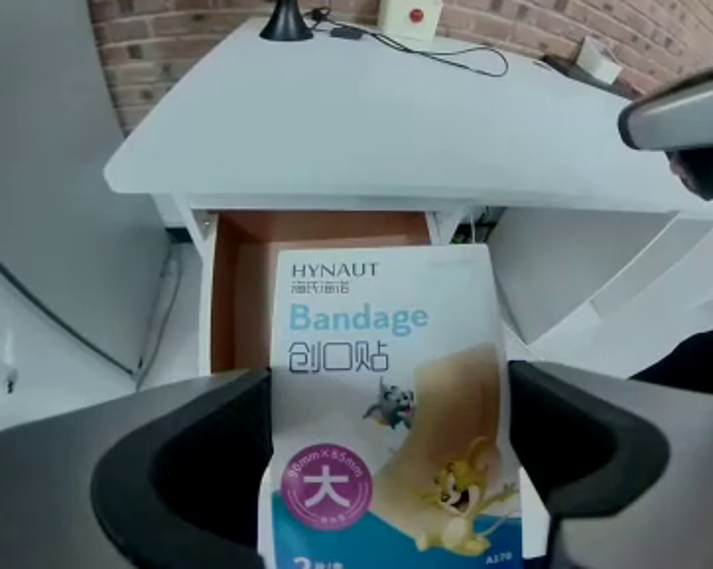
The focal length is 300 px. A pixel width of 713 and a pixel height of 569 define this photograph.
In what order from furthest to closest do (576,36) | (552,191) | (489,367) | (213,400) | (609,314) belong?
1. (609,314)
2. (576,36)
3. (552,191)
4. (489,367)
5. (213,400)

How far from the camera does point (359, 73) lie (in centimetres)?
34.0

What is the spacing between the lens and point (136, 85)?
583 millimetres

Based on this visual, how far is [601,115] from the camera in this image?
404mm

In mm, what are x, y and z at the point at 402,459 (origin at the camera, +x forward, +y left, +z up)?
(98, -15, -61)

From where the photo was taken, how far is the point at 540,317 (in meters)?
0.871

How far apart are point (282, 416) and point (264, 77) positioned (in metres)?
0.370

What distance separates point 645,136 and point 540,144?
0.218m

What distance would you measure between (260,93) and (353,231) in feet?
0.775

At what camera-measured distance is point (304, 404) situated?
0.106 m

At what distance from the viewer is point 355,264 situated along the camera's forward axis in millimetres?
112

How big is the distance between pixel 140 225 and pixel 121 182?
760 mm

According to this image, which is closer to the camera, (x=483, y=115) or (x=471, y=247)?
(x=471, y=247)

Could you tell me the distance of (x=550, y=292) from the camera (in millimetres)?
814

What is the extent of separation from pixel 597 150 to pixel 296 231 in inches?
17.93

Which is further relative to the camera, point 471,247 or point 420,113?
point 420,113

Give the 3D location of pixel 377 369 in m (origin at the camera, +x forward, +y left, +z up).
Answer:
(0.107, -0.007, -0.030)

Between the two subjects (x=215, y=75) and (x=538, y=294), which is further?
(x=538, y=294)

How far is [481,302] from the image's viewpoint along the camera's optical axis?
0.108m

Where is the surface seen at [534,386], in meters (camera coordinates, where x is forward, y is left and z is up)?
(0.083, -0.053, -0.034)

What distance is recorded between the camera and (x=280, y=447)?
0.100 metres

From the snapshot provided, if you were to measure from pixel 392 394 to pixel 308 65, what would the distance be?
1.367ft

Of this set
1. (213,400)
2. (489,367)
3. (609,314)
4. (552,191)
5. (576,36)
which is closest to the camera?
(213,400)
